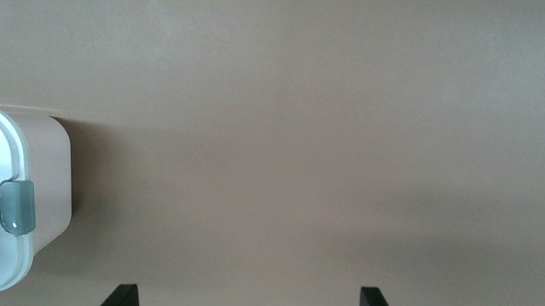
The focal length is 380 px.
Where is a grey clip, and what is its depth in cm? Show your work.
Position in the image: (16, 207)
Opposite edges: (15, 179), (18, 236)
Span in pixels = sqrt((18 - 15)**2 + (236 - 179)**2) = 57 px
Actual span ~ 6.7 cm
Distance from the camera = focal length * actual span / span in pixels = 380 * 6.7 / 57 = 44.7 cm
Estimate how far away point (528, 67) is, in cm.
52.6
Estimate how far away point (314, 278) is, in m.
0.59
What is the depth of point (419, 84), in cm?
53.7
